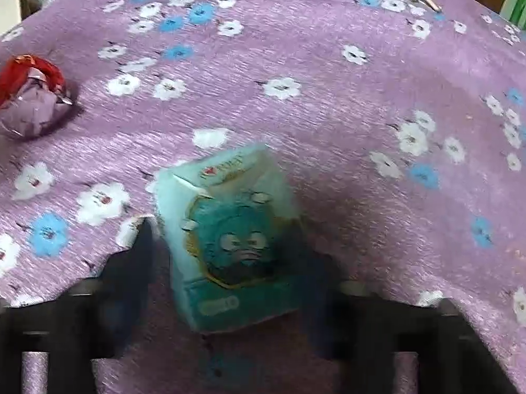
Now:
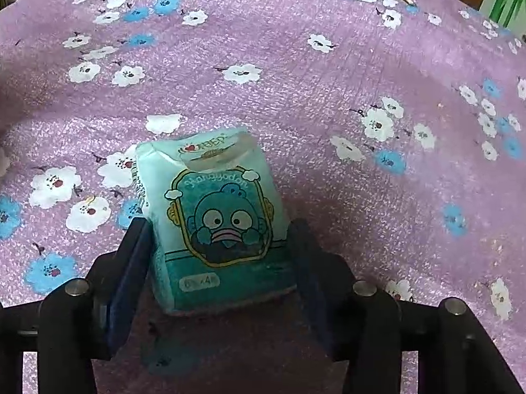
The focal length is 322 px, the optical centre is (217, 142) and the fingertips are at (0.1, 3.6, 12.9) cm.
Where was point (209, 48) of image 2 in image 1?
[248, 61]
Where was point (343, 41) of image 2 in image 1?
[375, 52]
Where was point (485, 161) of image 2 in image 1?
[510, 172]
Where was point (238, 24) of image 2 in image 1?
[274, 35]
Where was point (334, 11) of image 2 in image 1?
[365, 21]
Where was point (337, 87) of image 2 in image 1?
[372, 101]
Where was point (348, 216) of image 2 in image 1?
[389, 231]
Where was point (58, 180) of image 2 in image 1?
[106, 196]
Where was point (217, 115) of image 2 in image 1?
[263, 131]
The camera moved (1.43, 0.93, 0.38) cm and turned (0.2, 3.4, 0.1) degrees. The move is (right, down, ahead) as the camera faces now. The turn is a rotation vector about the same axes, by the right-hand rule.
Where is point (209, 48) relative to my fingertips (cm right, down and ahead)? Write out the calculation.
Same point in image 1: (248, 61)
Lens distortion: small
Corrected for the turn = (248, 61) rotated by (-0.2, -3.4, -0.1) degrees = (229, 62)
Disparity in x = 229 − 209 = 20 px
Pixels from centre = 229 − 217 = 12 px
Depth = (focal length × move right − pixels from centre × move ahead) ÷ disparity = (322 × 1.43 − 12 × 0.38) ÷ 20 = (460.46 − 4.56) ÷ 20 = 455.9 ÷ 20 = 22.8 cm
Right of the camera ≈ -0.6 cm
Down from the camera ≈ -6.9 cm
Offset = (right, down, depth) − fingertips = (-0.6, -6.9, 22.8) − (0.1, 3.6, 12.9) = (-0.7, -10.5, 9.9) cm
Would the fingertips close on that exact spot? no
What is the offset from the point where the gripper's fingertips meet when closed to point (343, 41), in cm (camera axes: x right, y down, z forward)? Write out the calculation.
Same point in image 1: (375, 52)
Lens distortion: significant, but it mostly cancels in the depth
Corrected for the turn = (375, 52) rotated by (-0.2, -3.4, -0.1) degrees = (352, 55)
Disparity in y = 55 − 41 = 14 px
Pixels from centre = 55 − 142 = -87 px
Depth = (focal length × move down − pixels from centre × move ahead) ÷ disparity = (322 × 0.93 − (-87) × 0.38) ÷ 14 = (299.46 − (-33.06)) ÷ 14 = 332.52 ÷ 14 = 23.8 cm
Right of the camera ≈ 10.2 cm
Down from the camera ≈ -8.2 cm
Offset = (right, down, depth) − fingertips = (10.2, -8.2, 23.8) − (0.1, 3.6, 12.9) = (10.1, -11.8, 10.9) cm
Would the fingertips close on that exact spot? no
